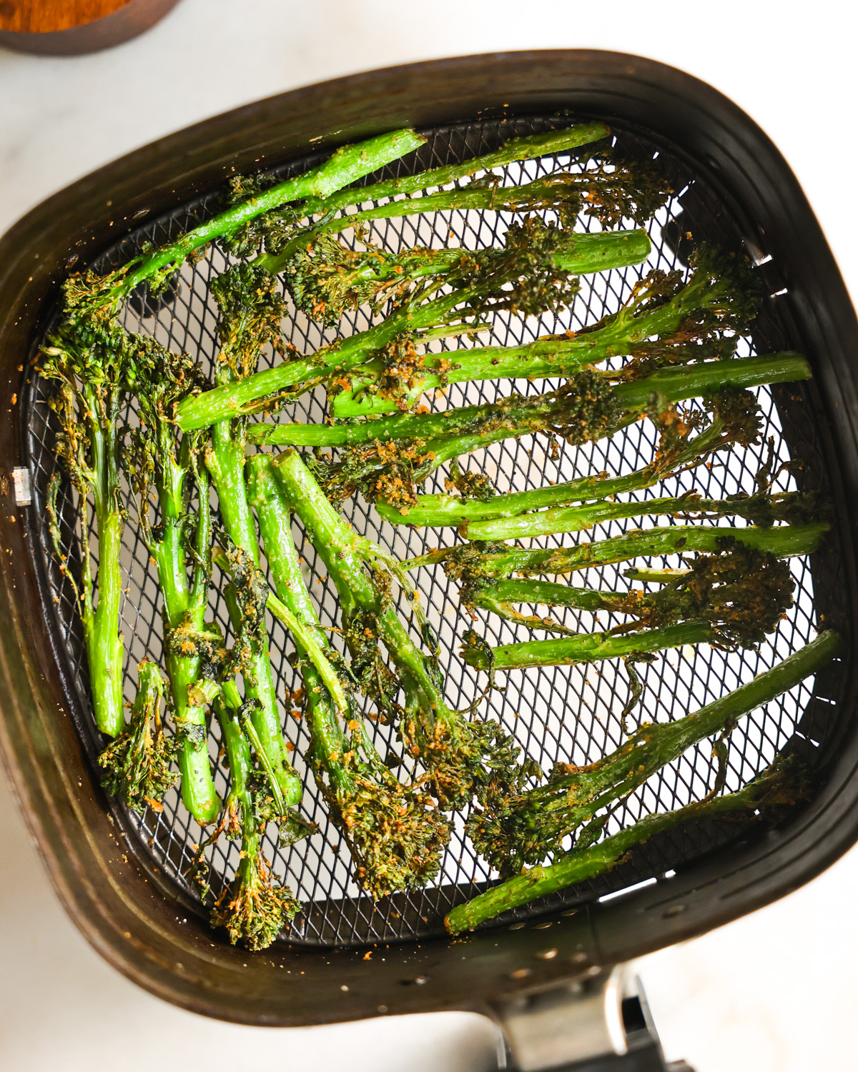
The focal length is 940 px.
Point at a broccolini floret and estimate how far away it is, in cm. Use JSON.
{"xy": [141, 748], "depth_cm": 24.2}
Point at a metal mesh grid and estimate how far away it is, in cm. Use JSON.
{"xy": [510, 464], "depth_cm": 26.3}
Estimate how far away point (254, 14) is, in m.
0.272
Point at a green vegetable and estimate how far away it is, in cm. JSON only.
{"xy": [517, 417], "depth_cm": 23.8}
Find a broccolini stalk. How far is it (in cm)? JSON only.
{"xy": [231, 488], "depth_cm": 24.5}
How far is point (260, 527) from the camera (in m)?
0.248
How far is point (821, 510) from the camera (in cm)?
23.8
